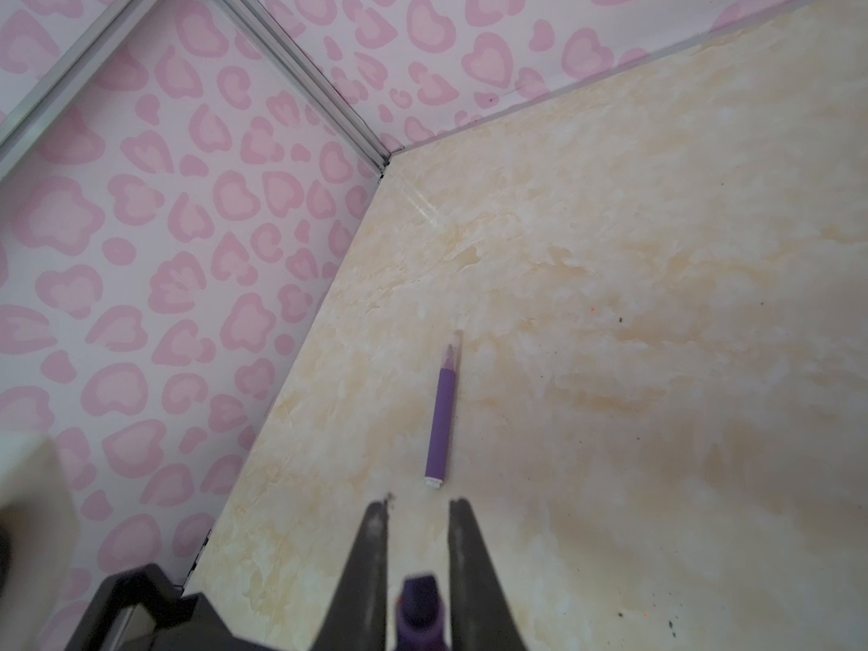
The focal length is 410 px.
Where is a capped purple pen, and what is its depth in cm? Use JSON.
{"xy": [440, 426], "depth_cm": 35.9}
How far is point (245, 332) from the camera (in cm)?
64.6
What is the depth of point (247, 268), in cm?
64.6
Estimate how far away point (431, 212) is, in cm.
56.0
